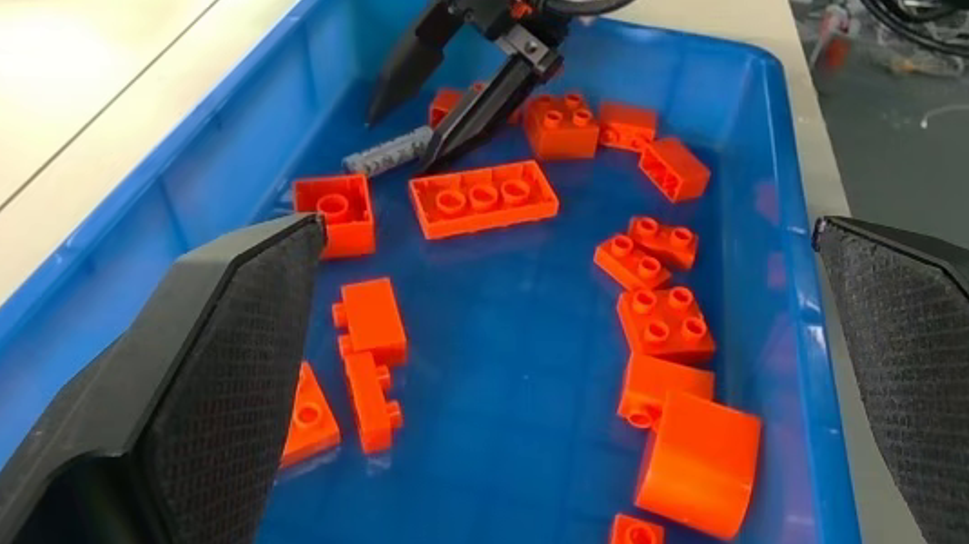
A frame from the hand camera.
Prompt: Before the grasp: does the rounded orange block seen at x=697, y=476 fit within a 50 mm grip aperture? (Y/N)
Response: Y

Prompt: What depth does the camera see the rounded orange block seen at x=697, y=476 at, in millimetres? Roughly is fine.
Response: 208 mm

